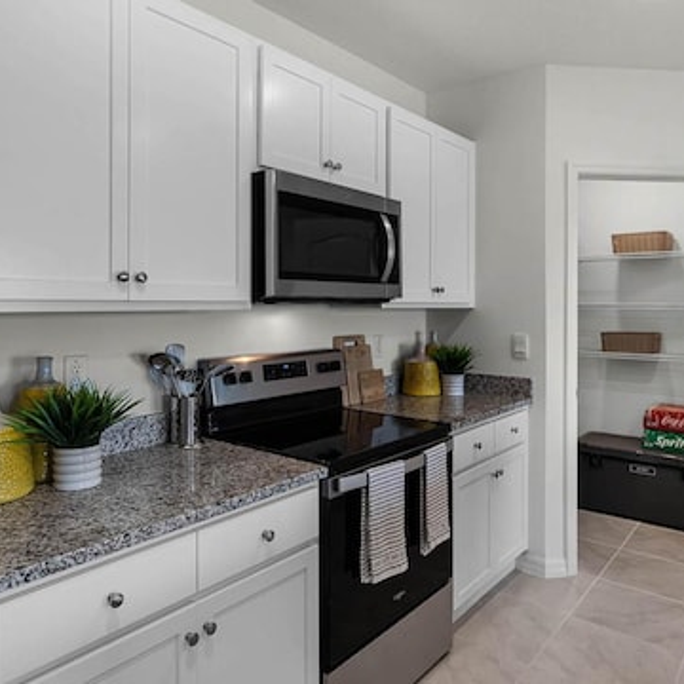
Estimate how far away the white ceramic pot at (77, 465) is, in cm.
150.2
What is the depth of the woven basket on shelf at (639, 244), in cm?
389.1
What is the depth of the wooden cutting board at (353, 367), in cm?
279.7
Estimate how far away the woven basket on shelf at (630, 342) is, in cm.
398.8
